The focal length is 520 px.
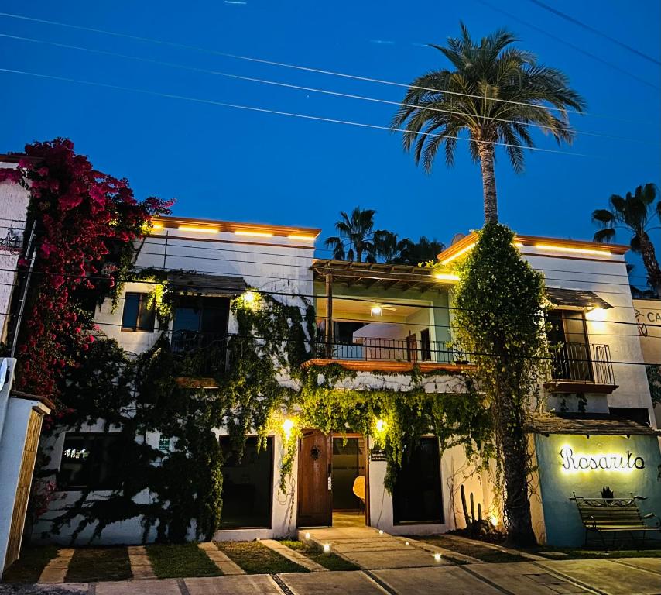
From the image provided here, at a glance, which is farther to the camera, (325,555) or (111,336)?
(111,336)

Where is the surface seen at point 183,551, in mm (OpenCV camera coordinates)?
(-2853, 4905, 9977)

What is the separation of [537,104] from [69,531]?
14825 millimetres

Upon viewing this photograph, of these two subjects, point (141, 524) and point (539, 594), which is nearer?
point (539, 594)

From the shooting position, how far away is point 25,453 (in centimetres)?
812

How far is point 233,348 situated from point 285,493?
11.8 feet

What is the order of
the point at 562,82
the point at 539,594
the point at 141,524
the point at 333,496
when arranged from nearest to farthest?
1. the point at 539,594
2. the point at 141,524
3. the point at 562,82
4. the point at 333,496

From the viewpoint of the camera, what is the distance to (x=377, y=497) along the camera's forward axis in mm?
12523

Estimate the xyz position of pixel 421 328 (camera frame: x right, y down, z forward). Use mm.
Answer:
(2831, 952, 16047)

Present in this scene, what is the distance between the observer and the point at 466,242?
14789 mm

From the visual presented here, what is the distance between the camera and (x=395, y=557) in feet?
30.7

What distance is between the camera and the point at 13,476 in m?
7.57

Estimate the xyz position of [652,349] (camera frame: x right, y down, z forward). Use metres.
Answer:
(9.56, 1.53, 15.30)

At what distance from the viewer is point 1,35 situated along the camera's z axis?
810 cm

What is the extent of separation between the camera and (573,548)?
1068 centimetres

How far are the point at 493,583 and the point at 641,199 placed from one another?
18205 mm

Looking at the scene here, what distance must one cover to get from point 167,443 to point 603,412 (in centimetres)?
1098

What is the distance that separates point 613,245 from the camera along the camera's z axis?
612 inches

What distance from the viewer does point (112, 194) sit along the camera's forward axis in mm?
10695

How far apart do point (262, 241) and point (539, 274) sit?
700cm

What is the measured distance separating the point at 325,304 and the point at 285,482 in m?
4.83

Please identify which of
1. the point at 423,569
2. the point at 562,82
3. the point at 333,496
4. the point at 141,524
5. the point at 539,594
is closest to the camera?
the point at 539,594

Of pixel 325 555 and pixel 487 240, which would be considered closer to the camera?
pixel 325 555
